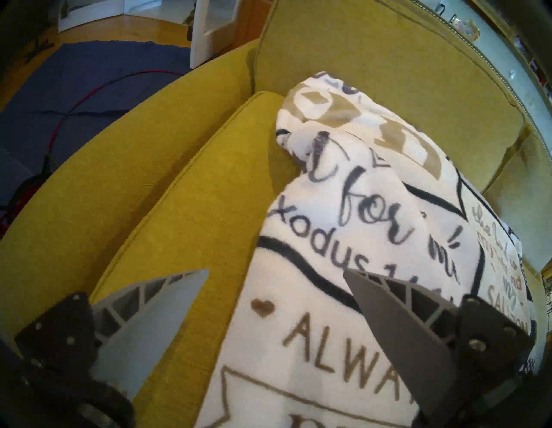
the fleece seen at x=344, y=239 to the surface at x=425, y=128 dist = 352 mm
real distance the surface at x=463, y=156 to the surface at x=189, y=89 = 567 mm
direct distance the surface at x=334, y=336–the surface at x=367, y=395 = 49 mm
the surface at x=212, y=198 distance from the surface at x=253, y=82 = 360 mm
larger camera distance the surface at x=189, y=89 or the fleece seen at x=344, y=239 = the surface at x=189, y=89
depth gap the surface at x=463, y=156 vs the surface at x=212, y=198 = 172 mm
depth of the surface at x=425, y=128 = 369 mm
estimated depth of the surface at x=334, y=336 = 141 mm
